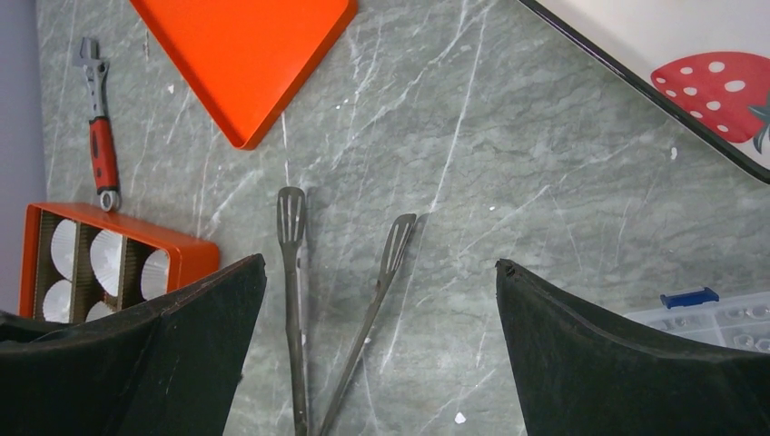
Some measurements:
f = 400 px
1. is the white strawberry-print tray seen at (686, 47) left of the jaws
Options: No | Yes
No
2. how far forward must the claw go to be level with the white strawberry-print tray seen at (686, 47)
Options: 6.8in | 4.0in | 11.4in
6.8in
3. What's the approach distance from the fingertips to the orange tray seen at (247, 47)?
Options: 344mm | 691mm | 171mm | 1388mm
344mm
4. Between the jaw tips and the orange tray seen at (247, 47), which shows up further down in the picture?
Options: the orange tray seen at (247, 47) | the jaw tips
the jaw tips
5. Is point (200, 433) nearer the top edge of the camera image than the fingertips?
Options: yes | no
no
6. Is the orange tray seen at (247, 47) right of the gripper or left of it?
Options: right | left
left
